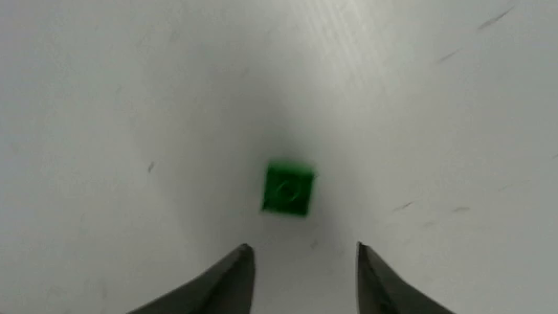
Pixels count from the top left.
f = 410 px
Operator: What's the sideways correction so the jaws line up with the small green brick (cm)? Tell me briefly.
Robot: 1.6 cm to the left or so.
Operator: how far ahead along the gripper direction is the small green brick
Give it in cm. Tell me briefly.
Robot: Around 9.7 cm forward.
